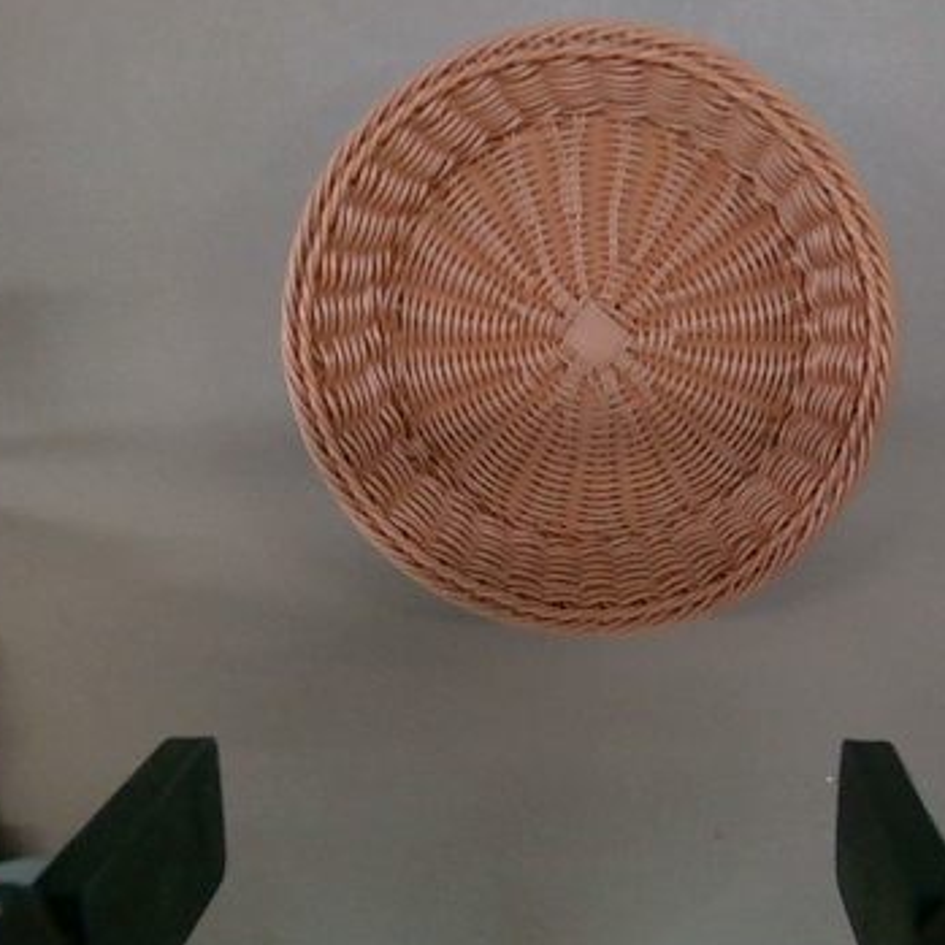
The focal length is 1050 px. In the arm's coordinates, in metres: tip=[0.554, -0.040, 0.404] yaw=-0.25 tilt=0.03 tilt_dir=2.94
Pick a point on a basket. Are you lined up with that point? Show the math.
Basket: at (594, 310)
Where the gripper would land: (615, 394)
Offset right in the picture ≈ -0.010 m
Offset up in the picture ≈ 0.044 m
Picture right, in the arm's axes = (cos(yaw), sin(yaw)) = (cos(-0.25), sin(-0.25)) = (0.969, -0.247)
Picture up, in the arm's axes = (-sin(yaw), cos(yaw)) = (0.247, 0.969)
Move = offset right × picture right + offset up × picture up = -0.010 × (0.969, -0.247) + 0.044 × (0.247, 0.969) = (0.001, 0.045) m
New position = tip + move = (0.554, -0.040) + (0.001, 0.045) = (0.555, 0.005) m
Length of the move = √(0.001² + 0.045²) = 0.045 m
Lined up (within 0.02 m)? 0.045 ≥ 0.02, so no
